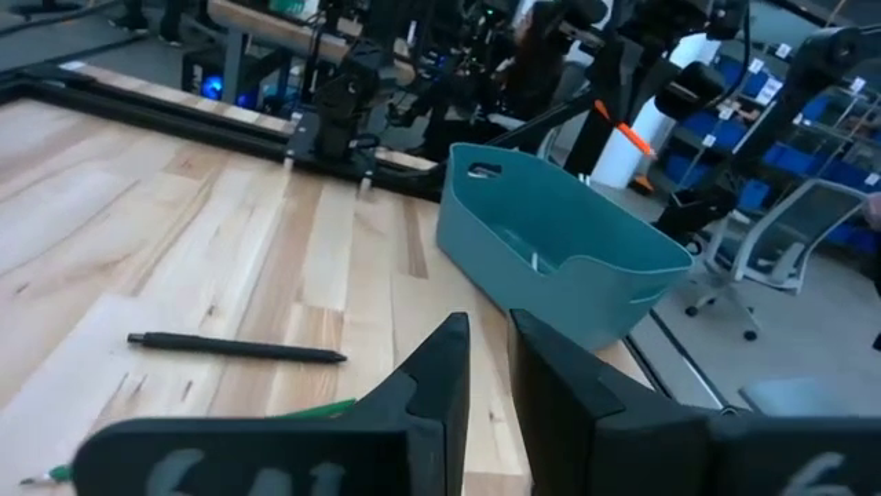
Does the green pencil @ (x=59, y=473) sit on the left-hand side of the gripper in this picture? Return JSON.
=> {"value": true}
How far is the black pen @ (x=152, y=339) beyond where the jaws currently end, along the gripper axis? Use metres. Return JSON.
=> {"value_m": 0.163}
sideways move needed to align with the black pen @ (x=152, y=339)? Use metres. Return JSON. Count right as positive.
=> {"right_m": -0.209}
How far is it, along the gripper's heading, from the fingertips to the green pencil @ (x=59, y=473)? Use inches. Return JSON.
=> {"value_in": 2.8}
